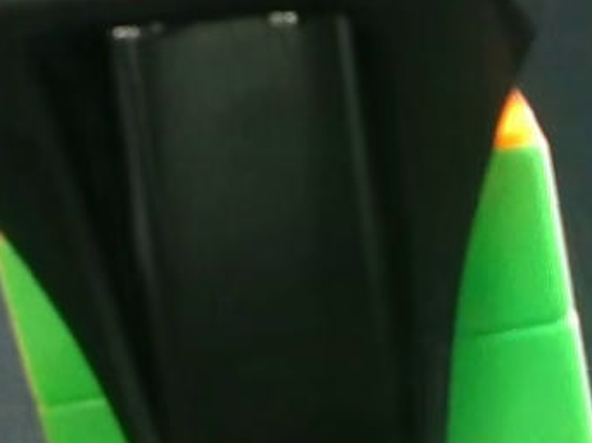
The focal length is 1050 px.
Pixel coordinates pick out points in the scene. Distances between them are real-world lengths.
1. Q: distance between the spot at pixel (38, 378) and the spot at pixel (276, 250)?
About 0.033 meters.
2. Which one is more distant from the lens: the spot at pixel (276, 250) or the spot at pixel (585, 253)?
the spot at pixel (585, 253)
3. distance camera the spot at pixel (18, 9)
The spot at pixel (18, 9) sits about 0.077 meters away.
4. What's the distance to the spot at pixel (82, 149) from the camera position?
Looks like 0.084 meters.
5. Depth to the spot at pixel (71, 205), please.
Approximately 0.085 meters.
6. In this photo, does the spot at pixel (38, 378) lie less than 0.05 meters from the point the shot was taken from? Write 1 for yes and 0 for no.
0
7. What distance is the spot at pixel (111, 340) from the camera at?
The camera is 0.091 meters from the spot at pixel (111, 340).
